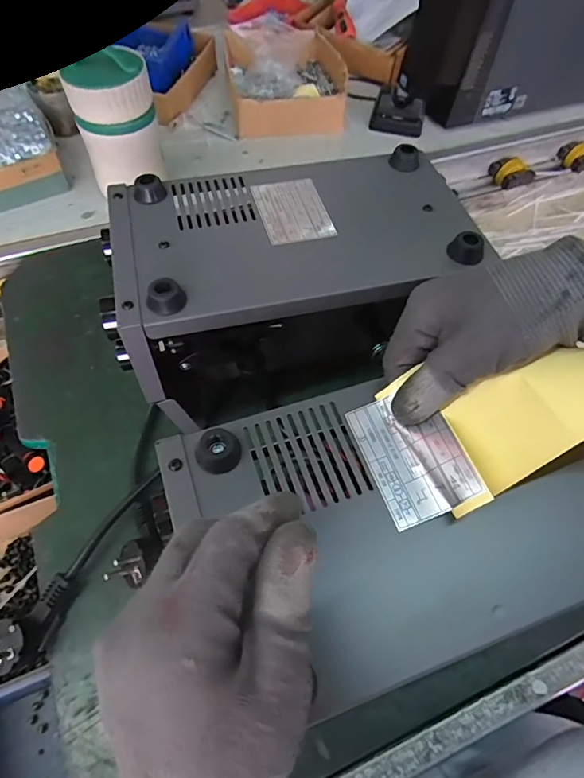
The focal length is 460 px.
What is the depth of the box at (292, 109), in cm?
75.8
